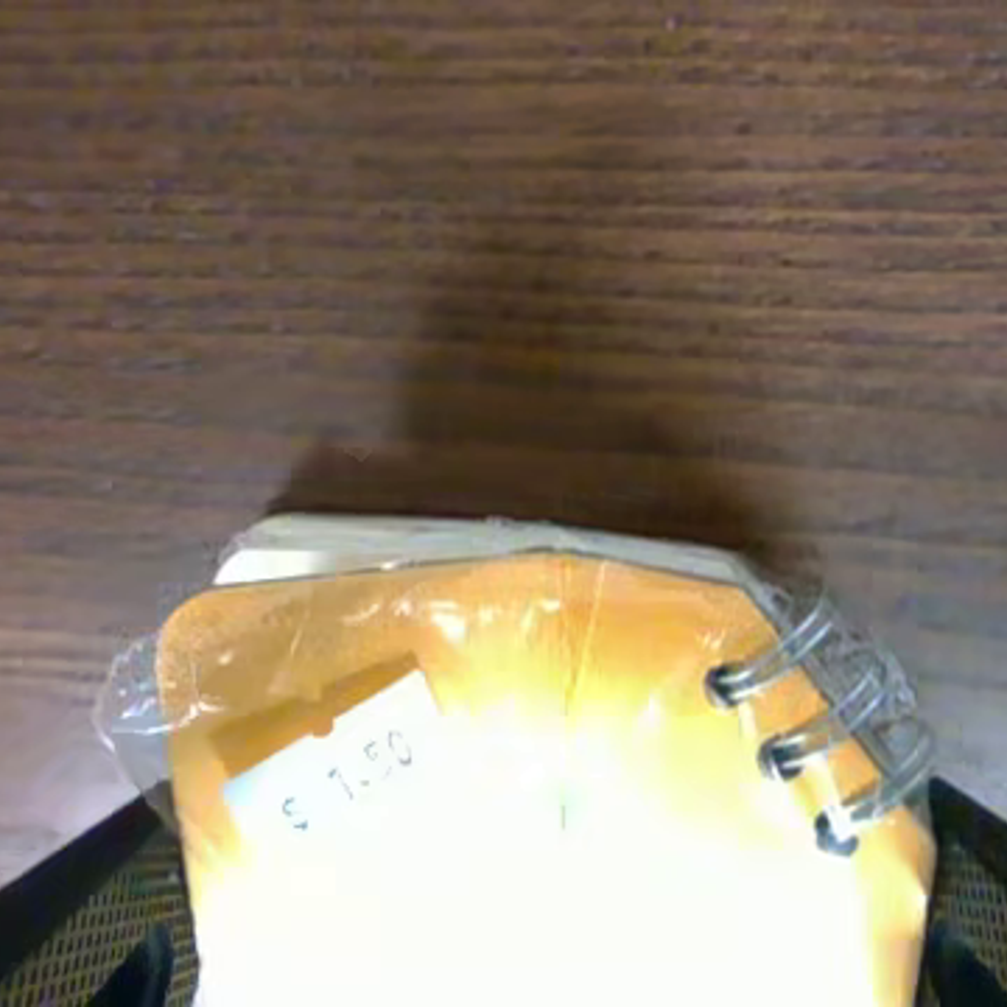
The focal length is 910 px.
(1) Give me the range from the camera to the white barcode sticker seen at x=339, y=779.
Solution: 8.2 cm
